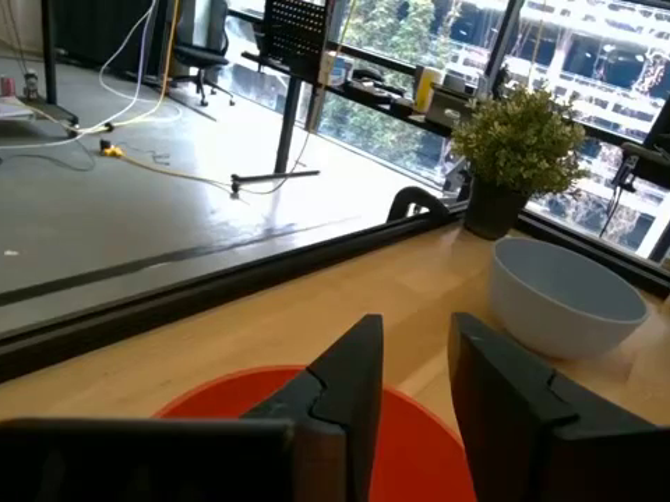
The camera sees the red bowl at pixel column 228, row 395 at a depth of 0.21m.
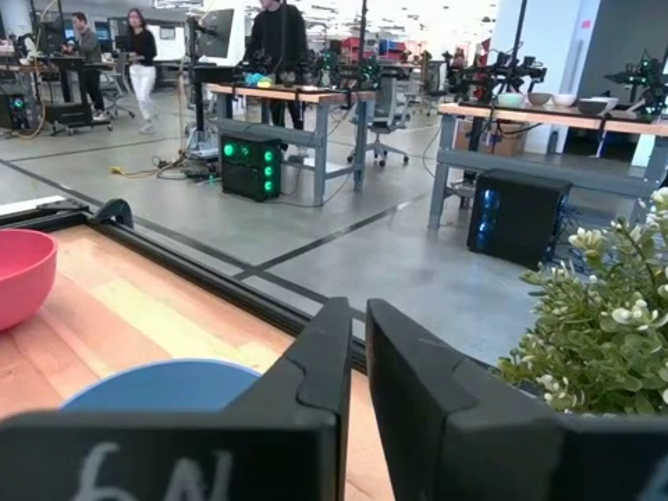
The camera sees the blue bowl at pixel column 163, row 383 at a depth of 0.29m.
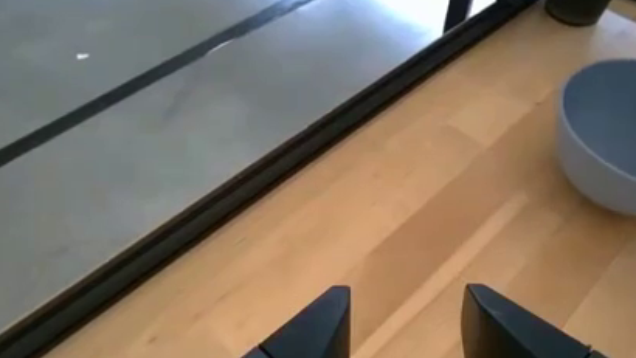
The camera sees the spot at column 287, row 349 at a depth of 0.07m.
